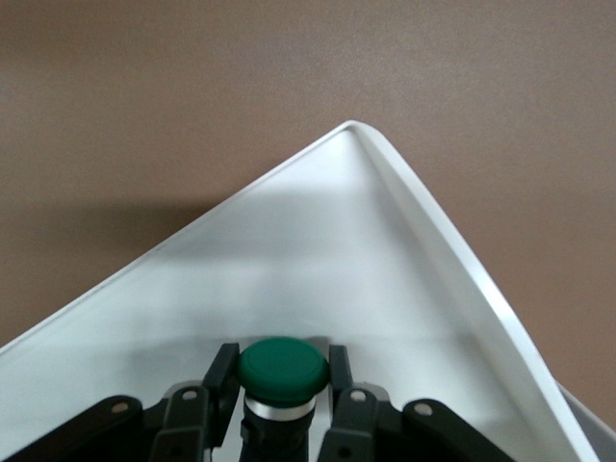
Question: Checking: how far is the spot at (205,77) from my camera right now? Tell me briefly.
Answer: The spot at (205,77) sits 21.9 centimetres from the camera.

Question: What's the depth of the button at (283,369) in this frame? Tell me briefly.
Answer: Seen from the camera, the button at (283,369) lies at a depth of 14.6 centimetres.

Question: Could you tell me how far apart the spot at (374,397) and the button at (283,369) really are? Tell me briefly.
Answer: The Euclidean distance from the spot at (374,397) to the button at (283,369) measures 4.2 centimetres.

